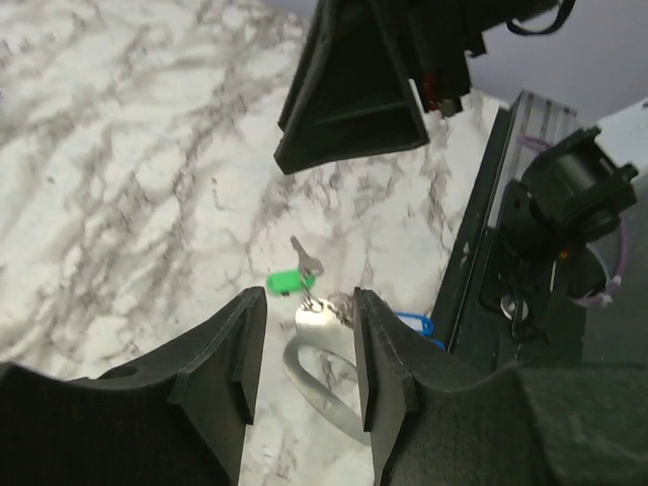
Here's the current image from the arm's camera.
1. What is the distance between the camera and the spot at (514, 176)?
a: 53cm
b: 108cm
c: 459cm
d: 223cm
a
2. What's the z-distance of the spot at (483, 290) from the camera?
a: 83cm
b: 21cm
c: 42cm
c
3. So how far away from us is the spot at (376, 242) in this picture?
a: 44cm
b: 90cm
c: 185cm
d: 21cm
a
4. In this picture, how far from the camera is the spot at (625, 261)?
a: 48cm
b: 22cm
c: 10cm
a
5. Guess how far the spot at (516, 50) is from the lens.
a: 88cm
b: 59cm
b
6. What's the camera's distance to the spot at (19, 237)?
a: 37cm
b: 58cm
a
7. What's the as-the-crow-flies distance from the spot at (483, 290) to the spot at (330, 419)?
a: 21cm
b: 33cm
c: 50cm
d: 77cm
a
